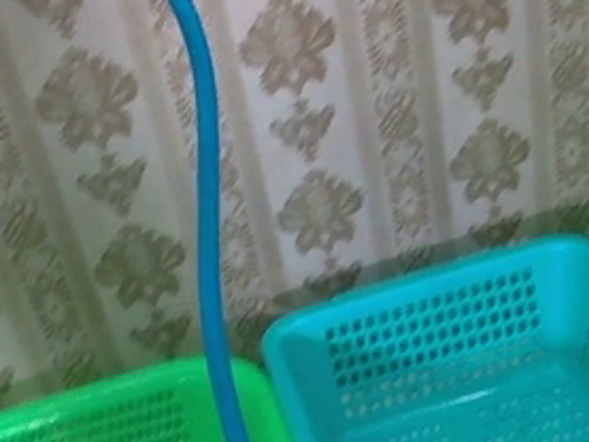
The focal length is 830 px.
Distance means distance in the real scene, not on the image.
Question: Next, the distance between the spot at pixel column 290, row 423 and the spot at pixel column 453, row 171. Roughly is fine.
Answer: Around 0.25 meters

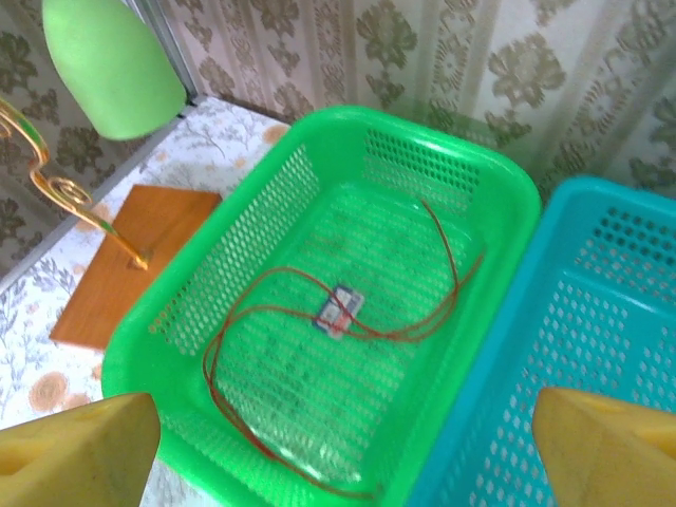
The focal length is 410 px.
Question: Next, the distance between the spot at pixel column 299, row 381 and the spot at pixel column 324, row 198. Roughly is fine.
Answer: Around 0.22 meters

